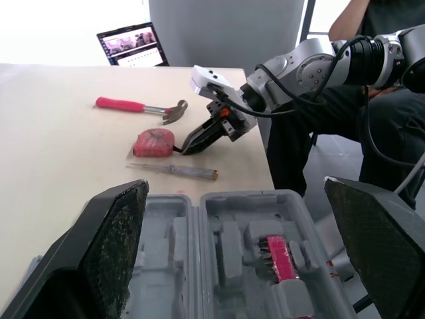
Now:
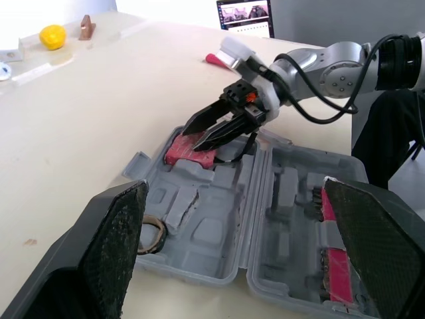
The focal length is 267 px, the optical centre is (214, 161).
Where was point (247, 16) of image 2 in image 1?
[134, 45]
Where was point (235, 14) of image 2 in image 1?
[121, 45]
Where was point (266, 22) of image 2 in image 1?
[156, 48]
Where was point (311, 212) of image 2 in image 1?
[264, 271]
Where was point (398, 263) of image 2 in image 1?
on the gripper
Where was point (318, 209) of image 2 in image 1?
[270, 267]
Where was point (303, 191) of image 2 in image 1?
[249, 246]
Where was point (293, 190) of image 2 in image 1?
[238, 250]
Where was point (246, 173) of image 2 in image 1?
[182, 245]
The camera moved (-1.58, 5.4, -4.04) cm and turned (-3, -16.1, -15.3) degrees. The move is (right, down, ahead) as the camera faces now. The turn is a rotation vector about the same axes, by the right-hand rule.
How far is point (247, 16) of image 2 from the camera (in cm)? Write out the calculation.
In image 1: (134, 45)
Lens distortion: small
With the camera's turn undone = (134, 45) rotated by (3, 16.1, 15.3) degrees = (244, 24)
Parallax in y = 24 − 16 = 8 px, too small to triangulate
Depth ≈ 100.3 cm
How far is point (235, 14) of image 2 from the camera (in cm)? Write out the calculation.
In image 1: (121, 45)
Lens distortion: small
With the camera's turn undone = (121, 45) rotated by (3, 16.1, 15.3) degrees = (232, 23)
Parallax in y = 23 − 14 = 9 px, too small to triangulate
Depth ≈ 98.7 cm
